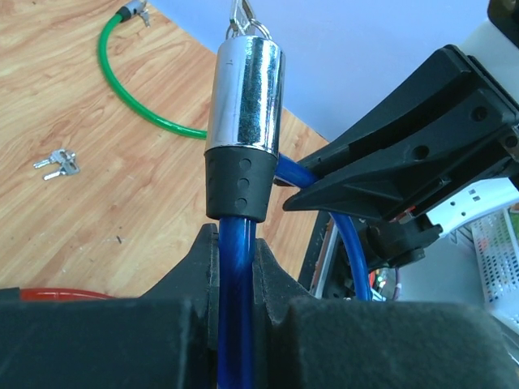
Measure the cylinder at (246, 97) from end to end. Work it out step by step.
Actual size ≈ 3.6 cm
Opposite edges: (242, 146), (252, 35)
Size in the image = √((252 − 242)² + (146 − 35)²) = 111 px
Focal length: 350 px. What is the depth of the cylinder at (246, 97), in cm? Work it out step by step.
Depth = focal length × actual size ÷ size in the image = 350 × 3.6 ÷ 111 = 11.4 cm
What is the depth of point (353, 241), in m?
0.243
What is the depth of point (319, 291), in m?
0.509
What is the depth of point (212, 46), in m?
0.753
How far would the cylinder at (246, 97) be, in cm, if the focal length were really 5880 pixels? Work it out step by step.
Depth = focal length × actual size ÷ size in the image = 5880 × 3.6 ÷ 111 = 190.7 cm
